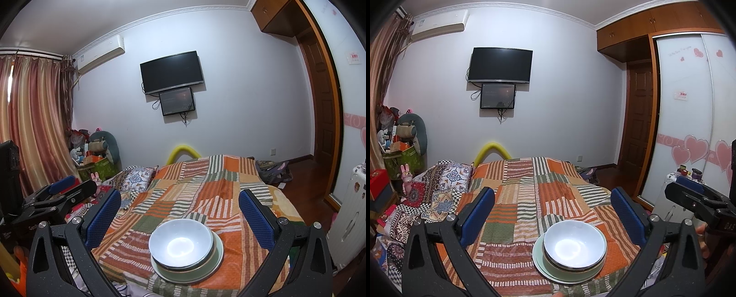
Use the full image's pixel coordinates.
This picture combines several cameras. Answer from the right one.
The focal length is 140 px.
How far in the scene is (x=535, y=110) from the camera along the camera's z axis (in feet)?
5.526

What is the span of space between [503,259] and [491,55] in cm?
174.3

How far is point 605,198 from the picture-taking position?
1.758 ft

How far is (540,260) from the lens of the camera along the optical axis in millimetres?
265

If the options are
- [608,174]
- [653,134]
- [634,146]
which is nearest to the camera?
[653,134]

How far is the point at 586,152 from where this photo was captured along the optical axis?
2.194 metres

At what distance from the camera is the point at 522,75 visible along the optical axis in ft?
4.731

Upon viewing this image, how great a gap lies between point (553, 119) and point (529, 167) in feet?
3.399

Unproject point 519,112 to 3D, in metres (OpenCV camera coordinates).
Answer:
(-0.409, -0.425, 1.611)

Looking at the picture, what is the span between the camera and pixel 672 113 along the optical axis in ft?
3.222

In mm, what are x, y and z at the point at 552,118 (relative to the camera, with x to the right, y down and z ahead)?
(-11, -392, 1805)

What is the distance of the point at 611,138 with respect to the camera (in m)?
2.366

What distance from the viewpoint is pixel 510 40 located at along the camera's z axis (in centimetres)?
130.3

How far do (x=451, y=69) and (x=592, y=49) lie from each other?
2.023 metres

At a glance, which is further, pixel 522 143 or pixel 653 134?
pixel 522 143

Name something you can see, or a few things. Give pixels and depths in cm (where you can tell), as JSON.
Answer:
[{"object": "pale green plate", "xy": [544, 265], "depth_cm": 25.0}, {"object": "patchwork bedspread", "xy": [529, 182], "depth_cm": 75.7}, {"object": "green bowl", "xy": [576, 276]}]

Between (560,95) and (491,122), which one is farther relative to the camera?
(560,95)

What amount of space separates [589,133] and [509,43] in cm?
172.3
